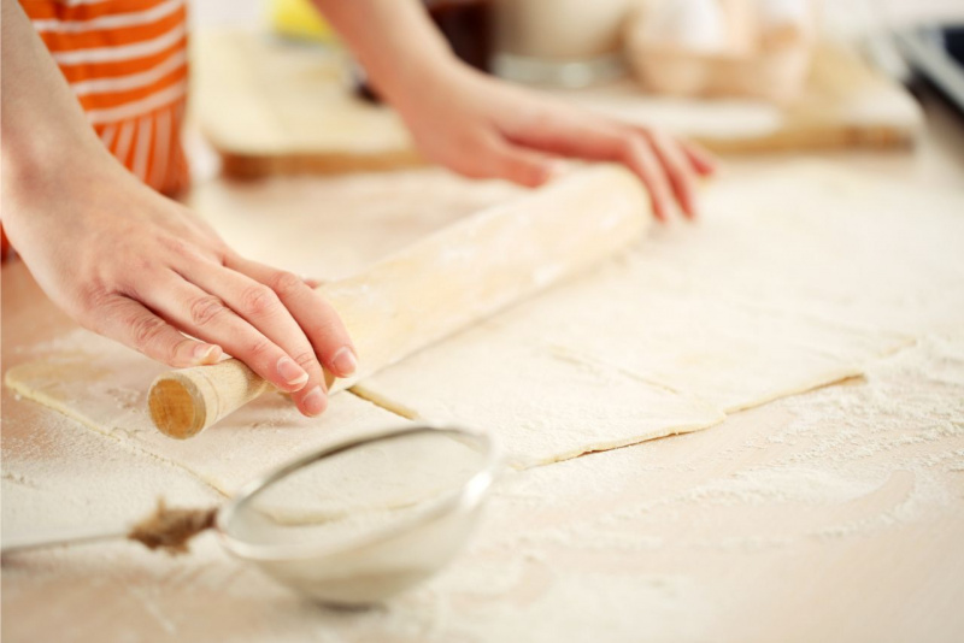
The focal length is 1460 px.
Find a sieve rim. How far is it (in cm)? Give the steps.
Pixel: (381, 532)
Edge pixels: (219, 535), (499, 460)
Size in the image = √((499 - 219)² + (535 - 460)²) = 290 px
Real size ≈ 10.5 cm
Distance = focal length · real size / size in the image = 1460 · 10.5 / 290 = 52.9 cm
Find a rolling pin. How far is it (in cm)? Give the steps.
Pixel: (438, 284)
Edge pixels: (152, 418), (644, 190)
Size in the image = √((644 - 152)² + (418 - 190)²) = 542 px
Real size ≈ 27.7 cm
Distance = focal length · real size / size in the image = 1460 · 27.7 / 542 = 74.6 cm
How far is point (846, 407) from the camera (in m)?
0.682
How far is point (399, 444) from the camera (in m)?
0.579
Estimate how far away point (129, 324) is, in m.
0.658
